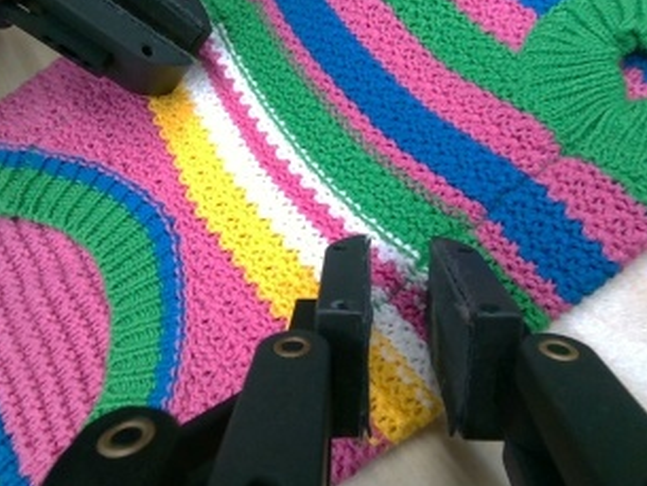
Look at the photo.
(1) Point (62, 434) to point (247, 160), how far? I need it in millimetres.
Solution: About 77 millimeters.
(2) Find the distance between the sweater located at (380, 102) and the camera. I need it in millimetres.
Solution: About 117 millimeters.
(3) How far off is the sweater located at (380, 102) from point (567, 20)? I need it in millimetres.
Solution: About 49 millimeters.
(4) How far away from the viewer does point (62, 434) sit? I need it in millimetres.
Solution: About 104 millimeters.
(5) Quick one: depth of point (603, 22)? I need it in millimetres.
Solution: About 102 millimeters.
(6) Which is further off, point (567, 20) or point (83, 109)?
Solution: Point (83, 109).
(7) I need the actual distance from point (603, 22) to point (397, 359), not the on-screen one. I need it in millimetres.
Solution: About 90 millimeters.
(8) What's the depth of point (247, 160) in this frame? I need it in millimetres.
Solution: About 125 millimeters.
